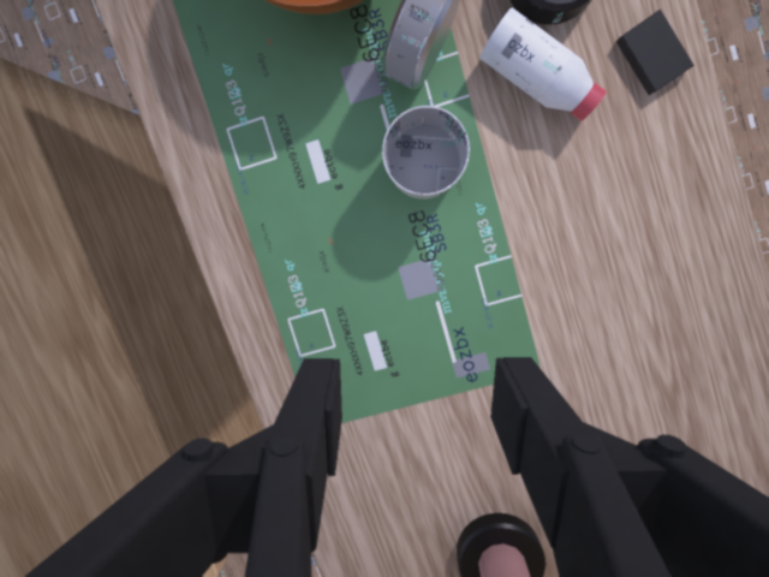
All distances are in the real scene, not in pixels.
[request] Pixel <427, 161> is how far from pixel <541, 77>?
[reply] around 0.12m
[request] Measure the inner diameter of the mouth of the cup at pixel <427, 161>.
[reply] around 0.07m
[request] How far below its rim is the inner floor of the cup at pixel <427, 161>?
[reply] around 0.06m
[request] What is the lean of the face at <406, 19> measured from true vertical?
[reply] around 75 deg
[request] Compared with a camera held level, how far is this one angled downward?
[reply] around 82 deg
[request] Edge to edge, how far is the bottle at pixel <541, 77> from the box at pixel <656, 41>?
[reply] around 0.04m
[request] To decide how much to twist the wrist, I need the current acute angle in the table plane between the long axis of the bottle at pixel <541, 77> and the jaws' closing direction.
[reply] around 36 deg
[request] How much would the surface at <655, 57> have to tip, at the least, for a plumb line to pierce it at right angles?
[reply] around 0 deg
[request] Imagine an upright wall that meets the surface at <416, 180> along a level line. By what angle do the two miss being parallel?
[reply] around 90 deg
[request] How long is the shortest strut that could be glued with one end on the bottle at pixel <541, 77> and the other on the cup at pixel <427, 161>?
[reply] around 0.06m
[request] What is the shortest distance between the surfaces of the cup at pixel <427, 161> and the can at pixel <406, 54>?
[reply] around 0.02m
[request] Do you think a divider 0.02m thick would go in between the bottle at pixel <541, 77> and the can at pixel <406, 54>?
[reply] yes
